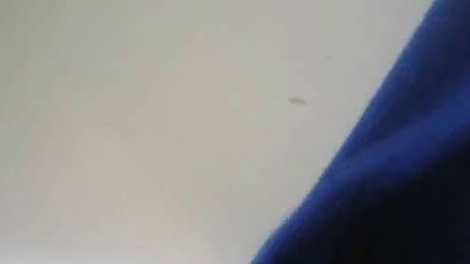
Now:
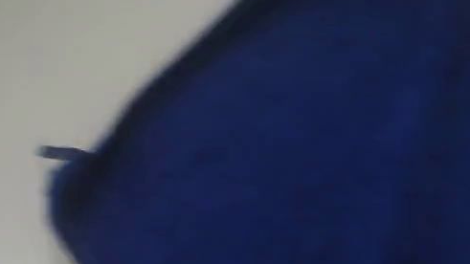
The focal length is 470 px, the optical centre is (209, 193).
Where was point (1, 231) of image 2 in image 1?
[174, 178]
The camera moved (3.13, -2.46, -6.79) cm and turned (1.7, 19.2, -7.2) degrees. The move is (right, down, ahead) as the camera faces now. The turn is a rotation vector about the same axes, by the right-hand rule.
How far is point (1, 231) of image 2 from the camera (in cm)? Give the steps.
Match in image 1: (174, 178)
Lens distortion: small
With the camera's turn undone = (174, 178) rotated by (-1.7, -19.2, 7.2) degrees = (7, 176)
Parallax in y = 176 - 231 = -55 px
Pixels from centre = 176 - 193 = -17 px
Depth = (focal length * move down - pixels from centre * move ahead) / parallax = (470 * (-2.46) - (-17) * (-6.79)) / (-55) = (-1156.2 - 115.43) / (-55) = -1271.63 / (-55) = 23.1 cm
